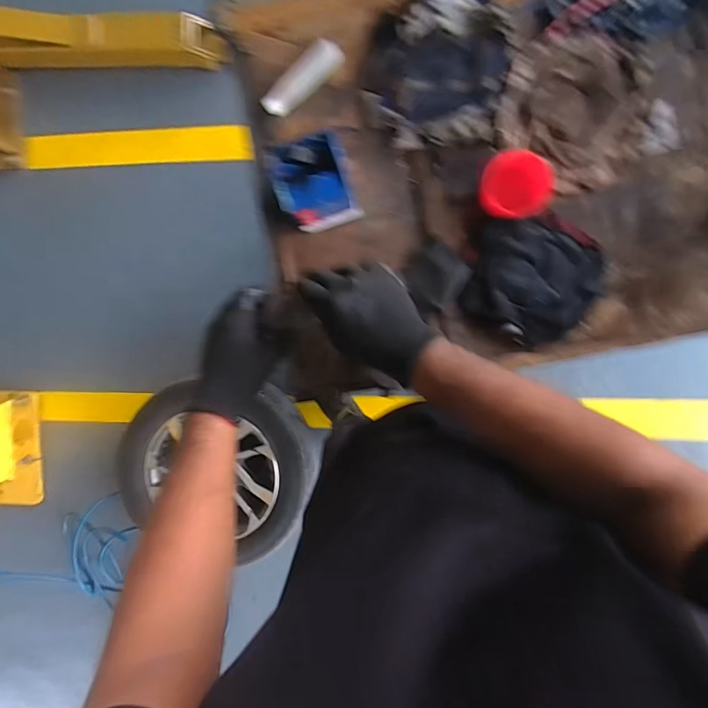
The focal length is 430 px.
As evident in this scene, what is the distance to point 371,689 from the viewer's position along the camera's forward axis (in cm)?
19.1

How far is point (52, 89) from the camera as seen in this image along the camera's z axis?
1630 mm

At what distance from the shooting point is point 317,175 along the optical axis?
481mm

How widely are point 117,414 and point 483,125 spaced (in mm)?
1745

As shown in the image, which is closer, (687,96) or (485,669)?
(485,669)

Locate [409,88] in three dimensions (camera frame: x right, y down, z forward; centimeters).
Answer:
(6.8, -32.7, 52.5)

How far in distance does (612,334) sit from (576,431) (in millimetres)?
244

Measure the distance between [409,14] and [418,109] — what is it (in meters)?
0.107

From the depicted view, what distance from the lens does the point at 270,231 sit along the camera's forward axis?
553mm

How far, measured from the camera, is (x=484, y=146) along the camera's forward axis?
52.4 centimetres

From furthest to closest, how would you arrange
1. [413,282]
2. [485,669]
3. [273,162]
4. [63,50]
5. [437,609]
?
[63,50] > [413,282] > [273,162] > [437,609] > [485,669]

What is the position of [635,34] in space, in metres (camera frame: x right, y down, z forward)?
(0.328, -0.372, 0.496)

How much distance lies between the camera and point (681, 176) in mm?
502

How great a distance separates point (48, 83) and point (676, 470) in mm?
2209

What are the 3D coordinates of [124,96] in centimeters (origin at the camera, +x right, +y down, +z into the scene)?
(-90.6, -101.6, 168.2)

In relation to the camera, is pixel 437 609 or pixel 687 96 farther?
pixel 687 96

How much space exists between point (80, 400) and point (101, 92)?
3.962ft

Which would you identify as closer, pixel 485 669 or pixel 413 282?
pixel 485 669

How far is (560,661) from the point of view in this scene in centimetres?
17.5

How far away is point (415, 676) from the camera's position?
0.191 m

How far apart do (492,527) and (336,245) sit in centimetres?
39.6

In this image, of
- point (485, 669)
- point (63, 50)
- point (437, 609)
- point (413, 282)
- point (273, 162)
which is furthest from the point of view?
point (63, 50)

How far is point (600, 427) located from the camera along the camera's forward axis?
0.318 metres
